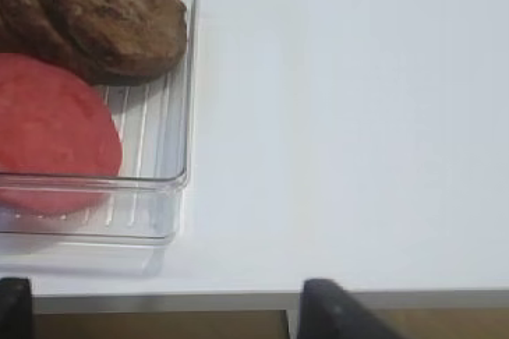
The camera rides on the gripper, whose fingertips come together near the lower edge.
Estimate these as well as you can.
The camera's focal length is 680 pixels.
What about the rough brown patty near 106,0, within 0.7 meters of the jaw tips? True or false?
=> True.
